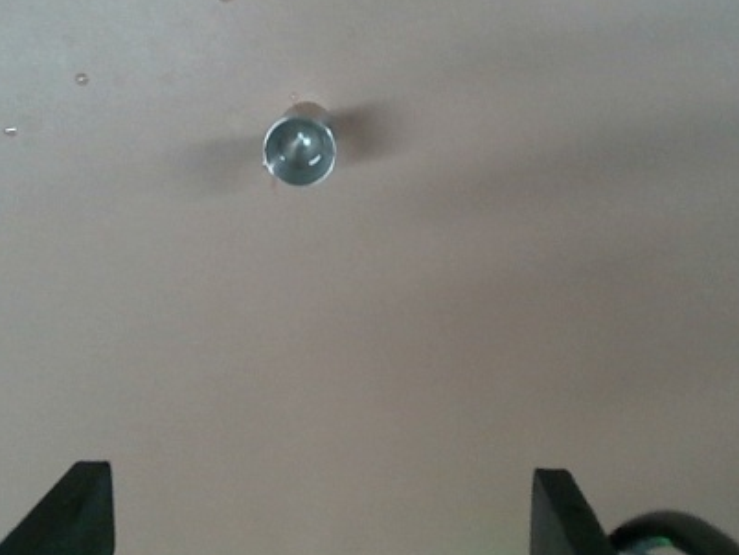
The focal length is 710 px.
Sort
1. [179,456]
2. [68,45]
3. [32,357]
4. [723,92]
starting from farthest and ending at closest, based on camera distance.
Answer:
[179,456]
[32,357]
[723,92]
[68,45]

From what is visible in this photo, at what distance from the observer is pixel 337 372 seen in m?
0.650

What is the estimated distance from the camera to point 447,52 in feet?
1.842

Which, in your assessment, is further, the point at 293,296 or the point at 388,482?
the point at 388,482

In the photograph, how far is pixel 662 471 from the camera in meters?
0.704

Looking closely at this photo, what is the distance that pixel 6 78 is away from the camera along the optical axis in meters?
0.549

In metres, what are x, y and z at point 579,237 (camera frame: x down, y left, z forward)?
(-0.035, -0.183, 0.620)

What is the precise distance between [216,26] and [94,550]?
1.560ft

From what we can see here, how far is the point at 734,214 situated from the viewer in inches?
24.43

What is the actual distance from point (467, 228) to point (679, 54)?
224mm

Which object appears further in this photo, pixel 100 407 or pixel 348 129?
pixel 100 407

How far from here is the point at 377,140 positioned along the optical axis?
0.582 m

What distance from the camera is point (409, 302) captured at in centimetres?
63.1

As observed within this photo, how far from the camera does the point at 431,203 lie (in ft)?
1.977

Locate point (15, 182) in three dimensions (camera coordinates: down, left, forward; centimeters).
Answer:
(-7.8, 29.0, 57.6)

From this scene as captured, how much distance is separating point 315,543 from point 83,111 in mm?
455

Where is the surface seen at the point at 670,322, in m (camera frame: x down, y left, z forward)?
(0.041, -0.274, 0.652)

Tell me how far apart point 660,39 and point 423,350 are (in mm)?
330

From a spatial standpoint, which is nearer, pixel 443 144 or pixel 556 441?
pixel 443 144

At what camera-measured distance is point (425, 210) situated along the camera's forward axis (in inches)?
23.80

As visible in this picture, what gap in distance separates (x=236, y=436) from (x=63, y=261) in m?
0.220

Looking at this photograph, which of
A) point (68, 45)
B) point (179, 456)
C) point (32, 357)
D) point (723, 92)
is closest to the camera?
point (68, 45)

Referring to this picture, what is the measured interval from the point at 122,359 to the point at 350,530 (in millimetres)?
275
